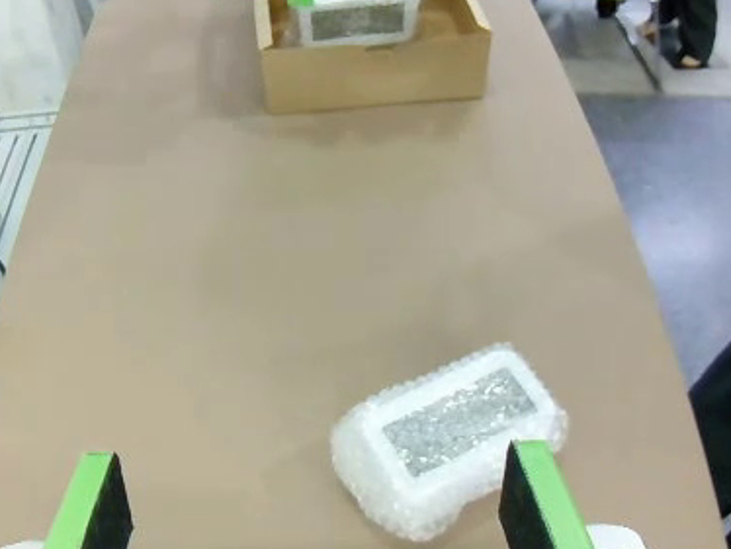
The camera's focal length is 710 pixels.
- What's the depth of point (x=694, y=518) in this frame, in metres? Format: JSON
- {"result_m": 0.479}
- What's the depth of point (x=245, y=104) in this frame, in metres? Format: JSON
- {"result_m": 0.766}
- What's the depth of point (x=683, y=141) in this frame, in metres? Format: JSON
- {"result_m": 2.077}
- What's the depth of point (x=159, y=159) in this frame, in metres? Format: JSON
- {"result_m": 0.709}
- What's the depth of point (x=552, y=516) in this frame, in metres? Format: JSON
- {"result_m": 0.111}
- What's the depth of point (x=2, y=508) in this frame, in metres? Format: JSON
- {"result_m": 0.475}
